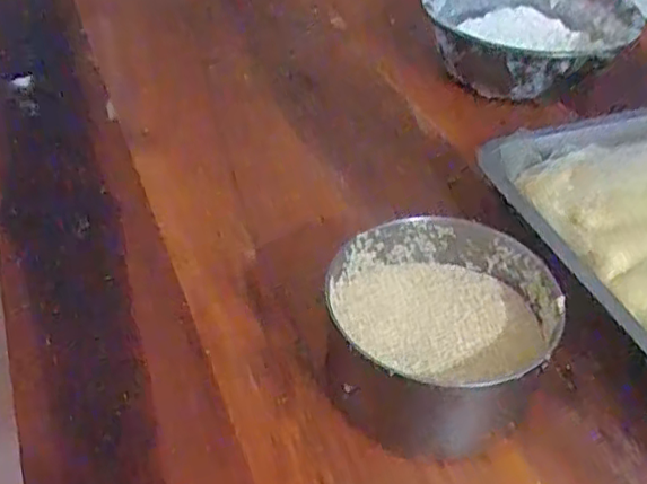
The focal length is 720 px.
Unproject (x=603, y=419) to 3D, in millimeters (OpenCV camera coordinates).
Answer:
(156, 99, 402)

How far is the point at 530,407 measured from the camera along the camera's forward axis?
410mm

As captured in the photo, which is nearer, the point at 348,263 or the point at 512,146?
the point at 348,263

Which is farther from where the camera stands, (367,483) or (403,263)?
(403,263)

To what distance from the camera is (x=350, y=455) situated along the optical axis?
0.426 metres

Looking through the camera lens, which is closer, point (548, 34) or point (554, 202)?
point (554, 202)

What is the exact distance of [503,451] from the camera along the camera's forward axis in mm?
415

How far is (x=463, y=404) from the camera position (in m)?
0.417

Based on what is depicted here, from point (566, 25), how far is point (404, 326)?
52.8 cm

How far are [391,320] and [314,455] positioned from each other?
9.3cm

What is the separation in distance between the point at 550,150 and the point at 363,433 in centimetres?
29.5

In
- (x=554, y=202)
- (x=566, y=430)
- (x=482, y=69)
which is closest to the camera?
(x=566, y=430)

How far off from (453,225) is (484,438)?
14.2 cm

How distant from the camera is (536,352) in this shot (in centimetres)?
42.1

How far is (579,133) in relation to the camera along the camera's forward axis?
23.58 inches

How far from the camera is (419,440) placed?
1.387ft

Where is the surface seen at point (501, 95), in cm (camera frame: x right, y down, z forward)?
(17.9, -14.7, 71.9)

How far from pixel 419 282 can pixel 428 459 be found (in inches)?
4.68

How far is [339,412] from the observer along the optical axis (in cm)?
42.6

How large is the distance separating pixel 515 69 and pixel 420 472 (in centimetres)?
42.9

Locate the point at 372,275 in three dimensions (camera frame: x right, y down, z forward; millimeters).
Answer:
(33, 23, 485)

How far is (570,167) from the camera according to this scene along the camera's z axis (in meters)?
0.574

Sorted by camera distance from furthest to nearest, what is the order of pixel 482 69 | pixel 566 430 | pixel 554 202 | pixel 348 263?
pixel 482 69
pixel 554 202
pixel 348 263
pixel 566 430
